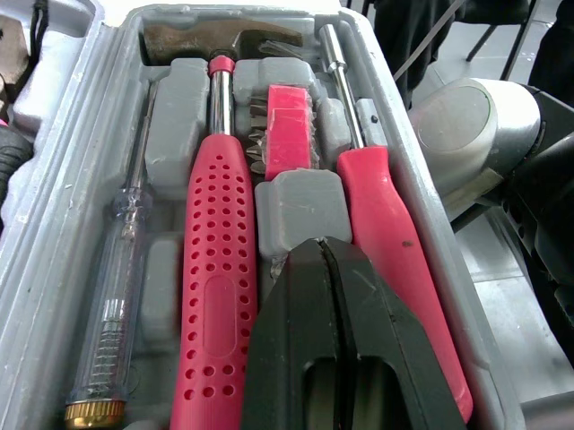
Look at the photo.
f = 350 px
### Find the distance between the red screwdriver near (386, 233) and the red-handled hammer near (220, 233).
roughly 50 millimeters

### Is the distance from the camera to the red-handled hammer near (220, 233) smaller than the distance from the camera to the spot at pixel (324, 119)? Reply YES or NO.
YES

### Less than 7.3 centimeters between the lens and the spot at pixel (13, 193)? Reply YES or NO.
NO

